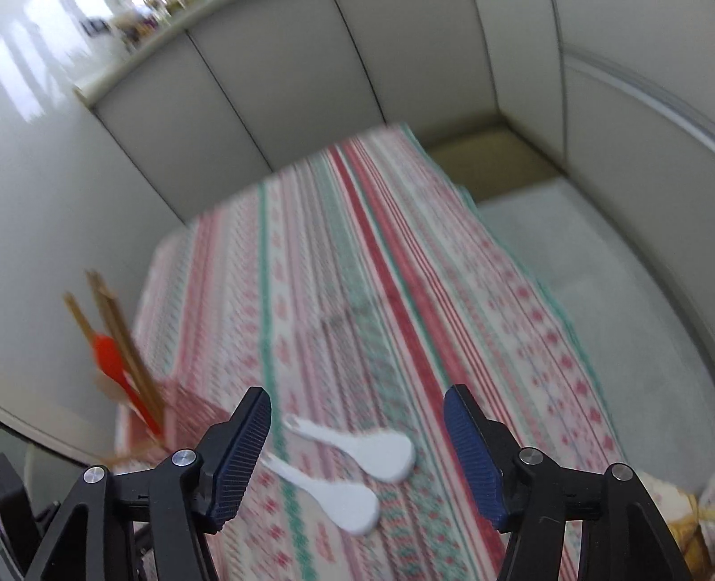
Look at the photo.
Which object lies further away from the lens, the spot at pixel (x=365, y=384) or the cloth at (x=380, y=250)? the cloth at (x=380, y=250)
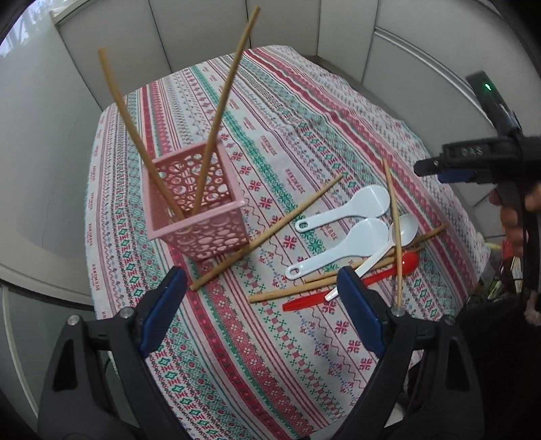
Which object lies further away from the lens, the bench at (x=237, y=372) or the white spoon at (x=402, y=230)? the white spoon
